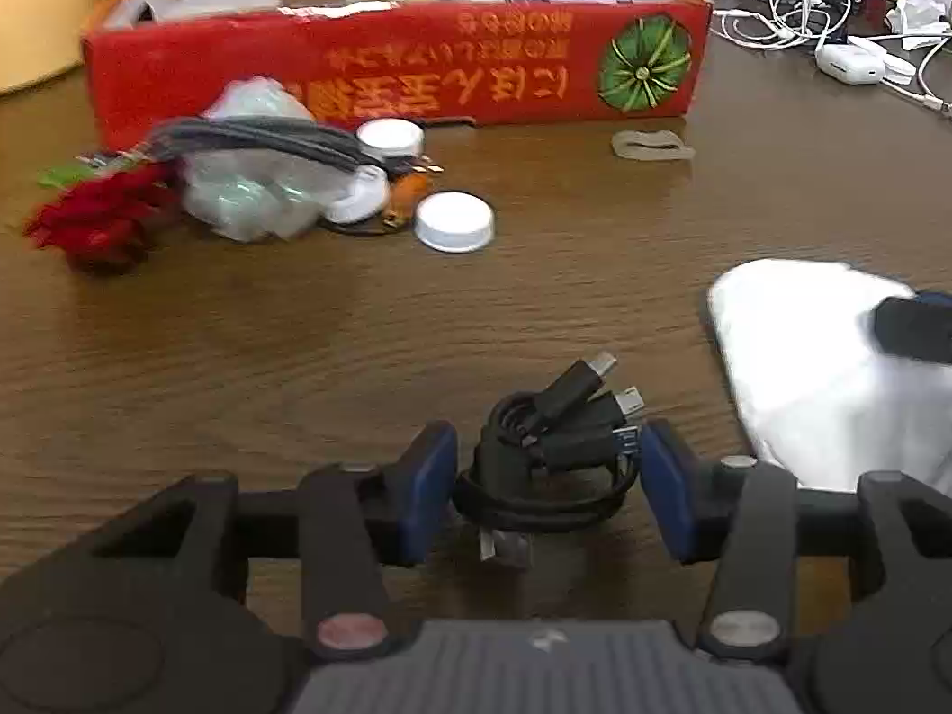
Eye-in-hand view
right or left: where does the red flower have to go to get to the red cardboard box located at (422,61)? right
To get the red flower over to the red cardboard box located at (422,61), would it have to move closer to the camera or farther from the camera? farther
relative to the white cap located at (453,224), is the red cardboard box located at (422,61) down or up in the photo up
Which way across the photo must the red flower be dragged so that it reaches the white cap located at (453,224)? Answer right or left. right
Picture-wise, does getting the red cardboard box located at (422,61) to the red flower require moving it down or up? down
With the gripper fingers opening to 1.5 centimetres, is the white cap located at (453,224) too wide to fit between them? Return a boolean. true
